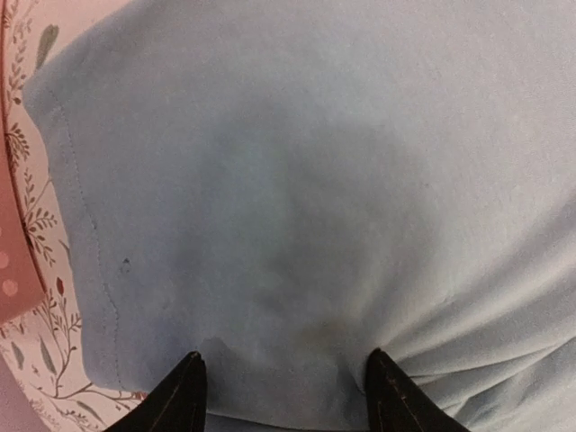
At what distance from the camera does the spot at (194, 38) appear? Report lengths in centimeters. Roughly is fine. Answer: Roughly 9 cm from the viewpoint.
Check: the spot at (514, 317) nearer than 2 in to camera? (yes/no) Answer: No
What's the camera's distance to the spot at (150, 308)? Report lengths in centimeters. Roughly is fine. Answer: Maybe 12 cm.
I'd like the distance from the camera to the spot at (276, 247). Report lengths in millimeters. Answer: I'd estimate 98 mm.
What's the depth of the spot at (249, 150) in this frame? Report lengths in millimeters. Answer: Approximately 95 mm.
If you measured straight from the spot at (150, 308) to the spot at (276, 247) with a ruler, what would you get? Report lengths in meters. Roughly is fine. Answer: It's about 0.06 m.
